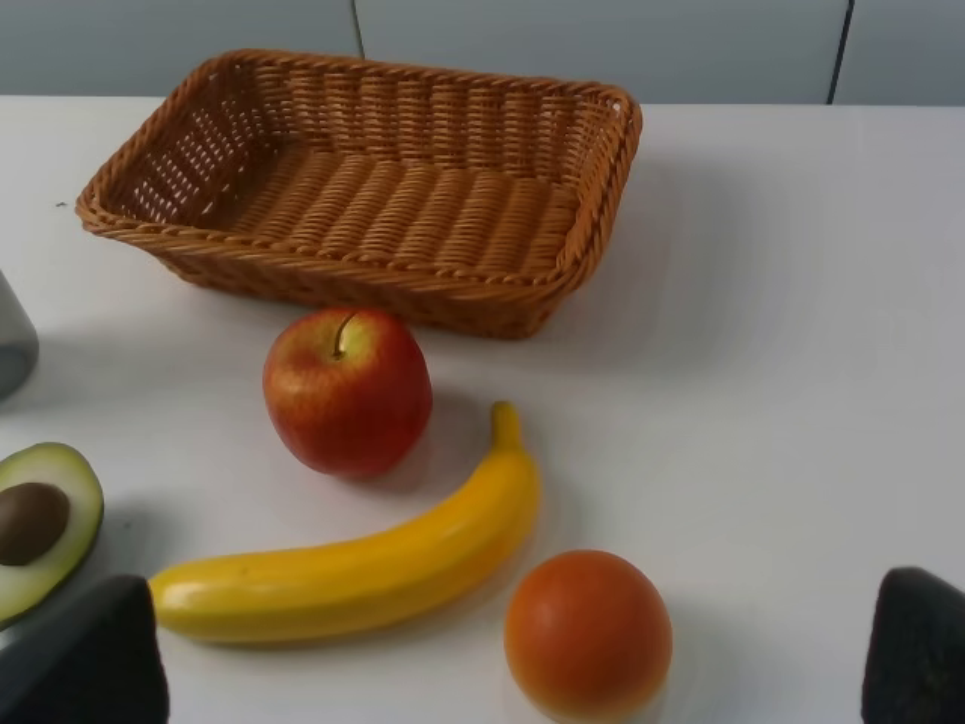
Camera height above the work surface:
36 cm.
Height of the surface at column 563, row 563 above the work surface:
4 cm.
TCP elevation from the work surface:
25 cm.
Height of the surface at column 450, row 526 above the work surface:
3 cm.
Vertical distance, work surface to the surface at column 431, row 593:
2 cm.
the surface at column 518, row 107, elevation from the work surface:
5 cm.
